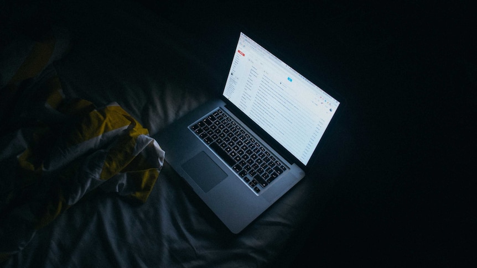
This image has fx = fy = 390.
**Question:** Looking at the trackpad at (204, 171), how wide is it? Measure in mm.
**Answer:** 86mm

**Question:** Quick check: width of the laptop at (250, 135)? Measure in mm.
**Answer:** 367mm

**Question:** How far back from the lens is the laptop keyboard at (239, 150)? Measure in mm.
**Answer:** 941mm

